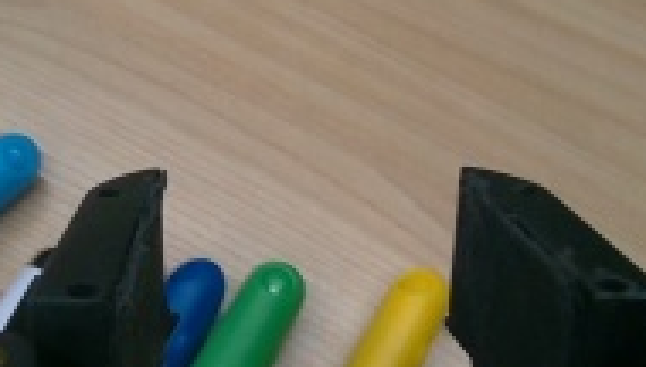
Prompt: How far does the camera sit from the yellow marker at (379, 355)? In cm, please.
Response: The camera is 18.7cm from the yellow marker at (379, 355).

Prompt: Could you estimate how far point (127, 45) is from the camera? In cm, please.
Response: The depth is 24.0cm.

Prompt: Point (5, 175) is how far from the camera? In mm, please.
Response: About 190mm.

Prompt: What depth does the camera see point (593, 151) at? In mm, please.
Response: Estimated at 253mm.

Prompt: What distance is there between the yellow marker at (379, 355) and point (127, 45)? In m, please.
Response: 0.130m

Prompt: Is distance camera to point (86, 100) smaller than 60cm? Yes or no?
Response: yes

